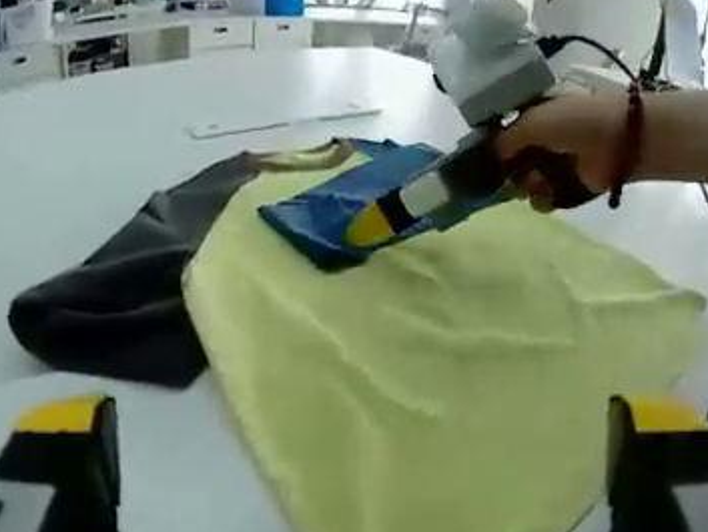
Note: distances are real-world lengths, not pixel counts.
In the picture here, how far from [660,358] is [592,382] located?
76 millimetres

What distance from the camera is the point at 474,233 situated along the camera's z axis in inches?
14.53

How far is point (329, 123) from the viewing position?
58.1 centimetres

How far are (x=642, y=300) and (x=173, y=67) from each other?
1013 mm

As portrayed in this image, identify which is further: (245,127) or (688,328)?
(245,127)

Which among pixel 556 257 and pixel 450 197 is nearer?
pixel 450 197

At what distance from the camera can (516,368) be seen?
0.245 m

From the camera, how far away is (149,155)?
0.458 metres

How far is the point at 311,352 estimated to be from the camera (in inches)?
9.70

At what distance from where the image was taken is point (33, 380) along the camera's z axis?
19.7 centimetres

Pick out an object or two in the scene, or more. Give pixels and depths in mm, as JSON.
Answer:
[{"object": "thin pale strip", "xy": [269, 121], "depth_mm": 566}]

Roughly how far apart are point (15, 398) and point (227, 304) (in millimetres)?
158

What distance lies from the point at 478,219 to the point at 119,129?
500 mm

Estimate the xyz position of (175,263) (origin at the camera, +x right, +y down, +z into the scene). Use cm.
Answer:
(-12.3, 0.0, 27.6)

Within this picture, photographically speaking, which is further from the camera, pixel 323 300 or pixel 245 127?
pixel 245 127

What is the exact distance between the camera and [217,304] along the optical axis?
273mm

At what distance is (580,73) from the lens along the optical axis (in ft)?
6.556

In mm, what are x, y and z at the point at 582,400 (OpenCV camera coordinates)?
(138, 85, 224)
